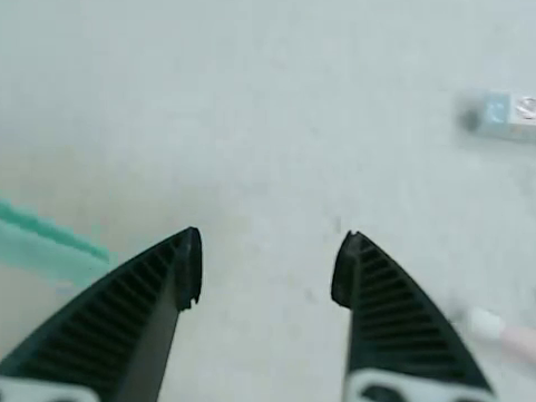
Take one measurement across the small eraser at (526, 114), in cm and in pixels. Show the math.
True size: about 1.9 cm
Edges: (523, 140), (529, 95)
Size in the image = sqrt((529 - 523)^2 + (140 - 95)^2) = 45 px
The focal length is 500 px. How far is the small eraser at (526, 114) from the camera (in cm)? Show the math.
Distance = focal length * true size / size in the image = 500 * 1.9 / 45 = 21.1 cm
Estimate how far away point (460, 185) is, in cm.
22.3
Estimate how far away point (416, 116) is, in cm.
23.8
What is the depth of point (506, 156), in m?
0.22
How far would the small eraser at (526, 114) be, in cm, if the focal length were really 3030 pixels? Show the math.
Distance = focal length * true size / size in the image = 3030 * 1.9 / 45 = 127.9 cm
